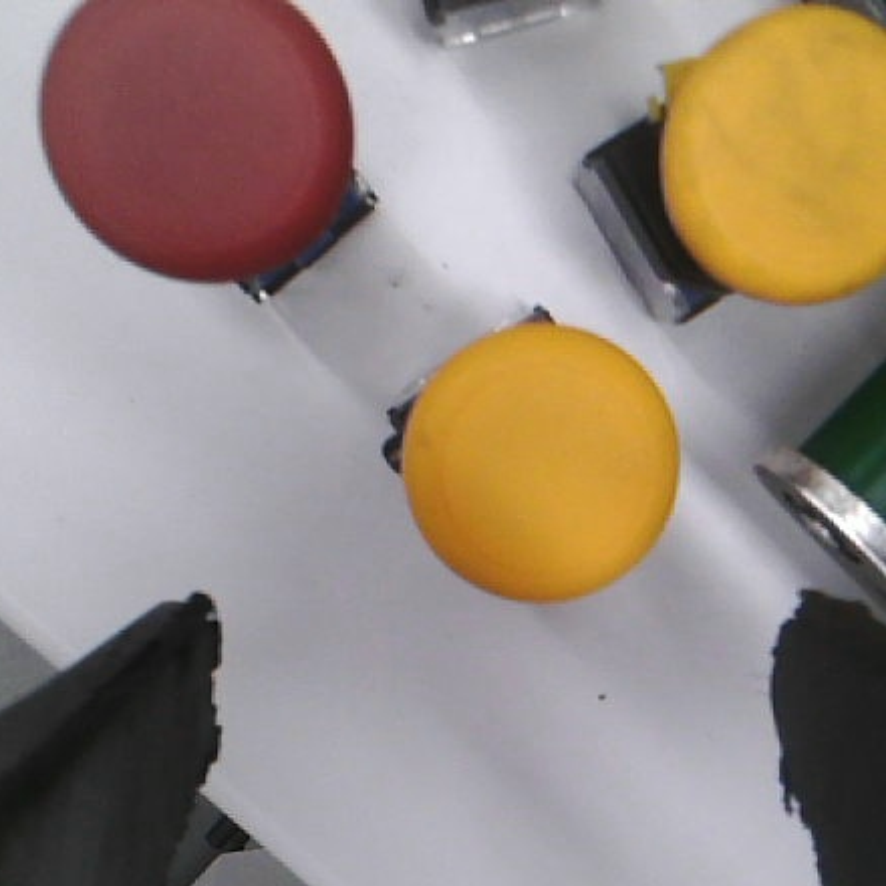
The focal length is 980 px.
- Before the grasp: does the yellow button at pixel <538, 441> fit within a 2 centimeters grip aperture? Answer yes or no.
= no
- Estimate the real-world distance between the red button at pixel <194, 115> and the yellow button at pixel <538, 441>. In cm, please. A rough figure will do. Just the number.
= 6
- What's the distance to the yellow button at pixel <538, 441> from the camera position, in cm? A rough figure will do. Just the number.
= 13
